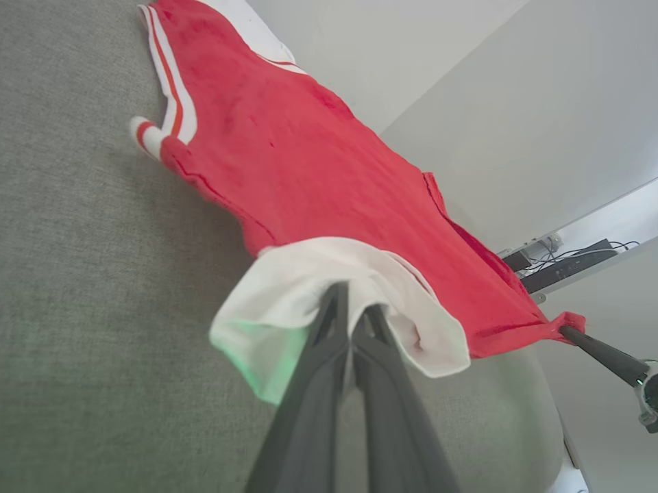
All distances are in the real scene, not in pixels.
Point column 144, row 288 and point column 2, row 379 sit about 5.2 centimetres from each other.
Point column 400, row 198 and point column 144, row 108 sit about 24.8 centimetres from each other.
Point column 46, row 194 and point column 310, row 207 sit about 14.0 centimetres from each other.
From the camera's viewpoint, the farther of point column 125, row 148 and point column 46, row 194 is point column 125, row 148.
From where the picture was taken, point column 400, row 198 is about 35.7 centimetres away.
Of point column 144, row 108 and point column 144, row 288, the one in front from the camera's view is point column 144, row 288.
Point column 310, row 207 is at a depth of 23.6 centimetres.
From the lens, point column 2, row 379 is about 10.9 centimetres away.
